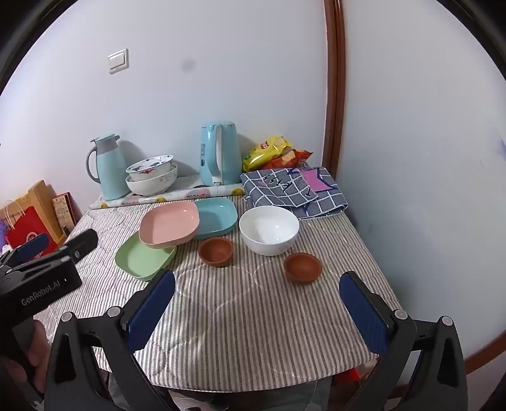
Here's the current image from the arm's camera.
Explaining to a person looking back at the camera: is the blue kettle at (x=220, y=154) on their left or right relative to the pale blue thermos jug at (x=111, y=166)? Return JSON.
Answer:
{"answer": "left"}
If a crop box centered on the blue kettle were slid until it was centered on the pale blue thermos jug, would it slide left or right? Return JSON.
Answer:
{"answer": "left"}
